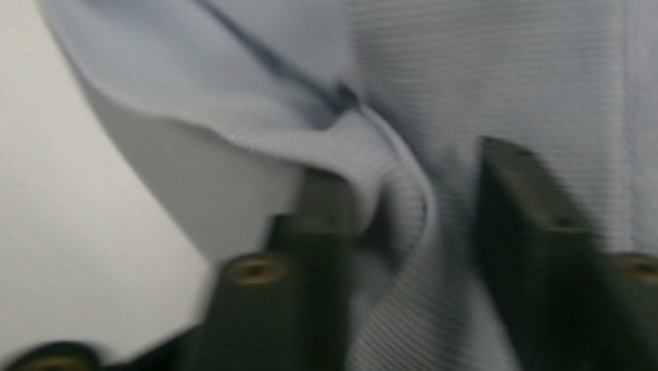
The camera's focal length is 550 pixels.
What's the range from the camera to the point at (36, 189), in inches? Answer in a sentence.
I'd estimate 6.0 in.

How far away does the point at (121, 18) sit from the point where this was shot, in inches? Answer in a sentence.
That's 6.2 in.

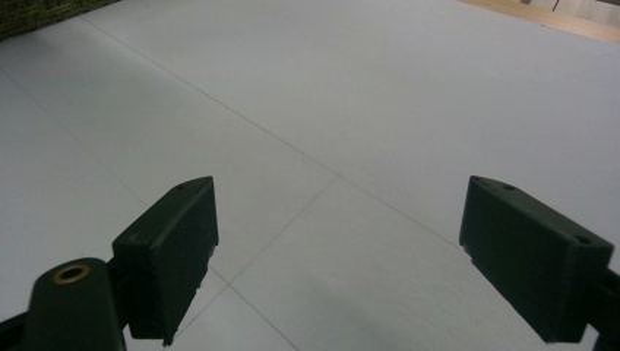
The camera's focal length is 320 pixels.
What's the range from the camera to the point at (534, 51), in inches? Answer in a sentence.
I'd estimate 11.7 in.

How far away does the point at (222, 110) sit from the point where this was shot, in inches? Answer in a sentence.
That's 9.6 in.

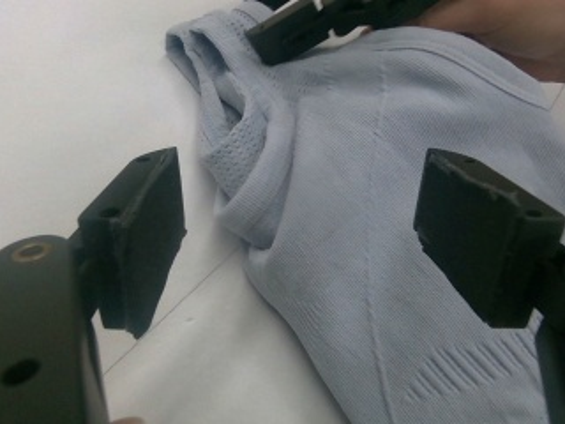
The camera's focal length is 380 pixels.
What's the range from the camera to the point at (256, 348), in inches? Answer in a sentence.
I'd estimate 6.4 in.

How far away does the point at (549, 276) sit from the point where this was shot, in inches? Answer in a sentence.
That's 3.1 in.

